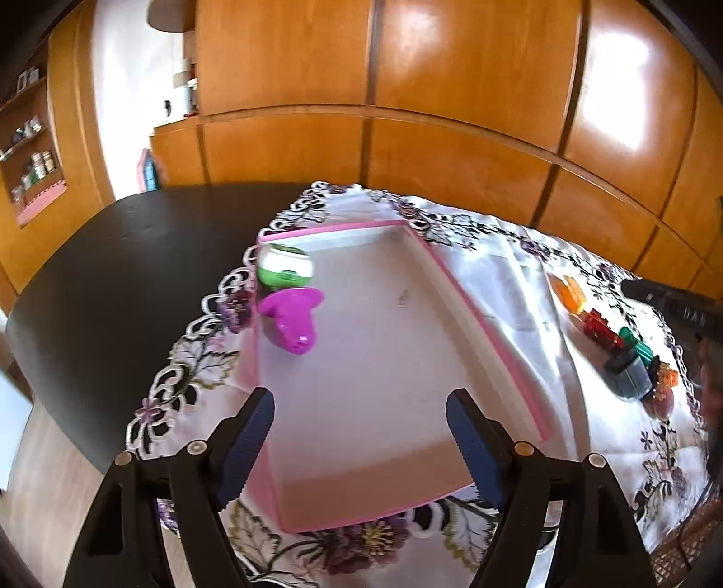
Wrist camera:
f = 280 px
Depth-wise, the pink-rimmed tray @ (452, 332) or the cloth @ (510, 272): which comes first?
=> The pink-rimmed tray
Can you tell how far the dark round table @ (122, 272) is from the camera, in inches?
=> ~12.2 in
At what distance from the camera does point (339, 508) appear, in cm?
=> ~14.8 cm
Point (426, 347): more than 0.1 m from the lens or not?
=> Yes
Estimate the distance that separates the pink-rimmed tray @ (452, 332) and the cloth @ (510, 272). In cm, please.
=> ~17.0 cm
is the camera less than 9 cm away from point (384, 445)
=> No
